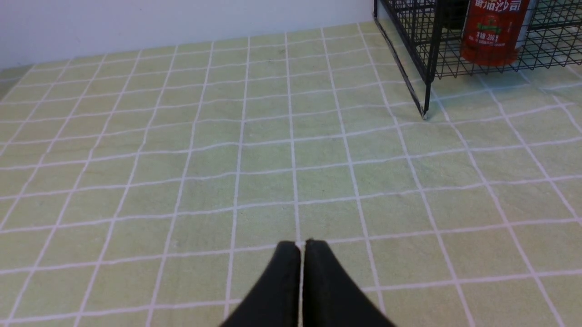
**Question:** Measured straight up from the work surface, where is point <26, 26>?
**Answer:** 1.9 in

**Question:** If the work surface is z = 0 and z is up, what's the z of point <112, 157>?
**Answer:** 0.0 in

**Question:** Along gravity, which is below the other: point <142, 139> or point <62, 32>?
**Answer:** point <142, 139>

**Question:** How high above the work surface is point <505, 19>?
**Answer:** 2.8 in

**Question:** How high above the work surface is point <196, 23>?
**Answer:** 1.0 in

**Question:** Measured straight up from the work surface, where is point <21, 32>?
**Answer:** 1.6 in

